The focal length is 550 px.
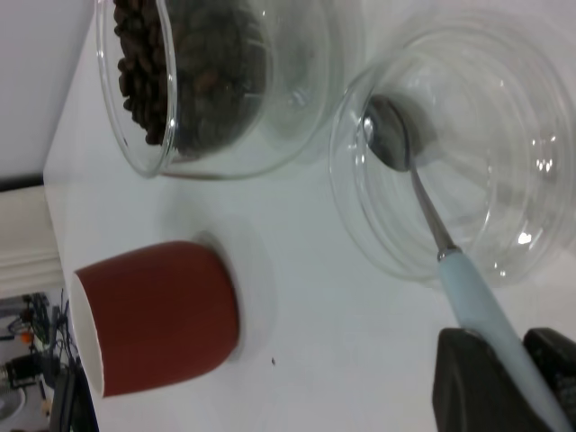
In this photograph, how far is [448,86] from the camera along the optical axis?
0.584 feet

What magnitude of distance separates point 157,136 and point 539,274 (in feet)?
0.476

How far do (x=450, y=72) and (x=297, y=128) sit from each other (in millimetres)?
92

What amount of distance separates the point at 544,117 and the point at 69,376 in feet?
4.664

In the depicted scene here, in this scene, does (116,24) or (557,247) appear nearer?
(557,247)

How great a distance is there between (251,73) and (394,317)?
0.112 m

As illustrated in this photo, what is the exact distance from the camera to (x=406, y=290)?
0.216m

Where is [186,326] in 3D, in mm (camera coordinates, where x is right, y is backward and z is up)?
(-58, -327, -63)

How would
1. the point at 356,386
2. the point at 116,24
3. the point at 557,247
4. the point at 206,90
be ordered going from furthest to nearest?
the point at 356,386
the point at 116,24
the point at 206,90
the point at 557,247

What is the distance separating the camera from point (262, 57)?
8.01 inches

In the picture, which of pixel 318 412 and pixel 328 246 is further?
pixel 318 412

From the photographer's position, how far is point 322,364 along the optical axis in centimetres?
27.7

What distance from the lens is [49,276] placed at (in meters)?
1.005

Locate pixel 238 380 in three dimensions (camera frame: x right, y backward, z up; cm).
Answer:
(-3.1, -37.1, -10.8)

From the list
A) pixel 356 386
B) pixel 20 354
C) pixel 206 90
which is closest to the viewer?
pixel 206 90

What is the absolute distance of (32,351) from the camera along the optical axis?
261.2 cm

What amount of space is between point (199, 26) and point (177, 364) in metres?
0.217

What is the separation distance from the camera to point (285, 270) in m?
0.293

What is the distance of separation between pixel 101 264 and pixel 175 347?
6.8 centimetres

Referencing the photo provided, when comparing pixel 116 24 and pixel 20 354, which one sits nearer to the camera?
pixel 116 24

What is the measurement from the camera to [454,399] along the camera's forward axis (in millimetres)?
108

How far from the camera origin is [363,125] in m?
0.210

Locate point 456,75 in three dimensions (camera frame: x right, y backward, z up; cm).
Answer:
(5.5, -17.5, 4.6)
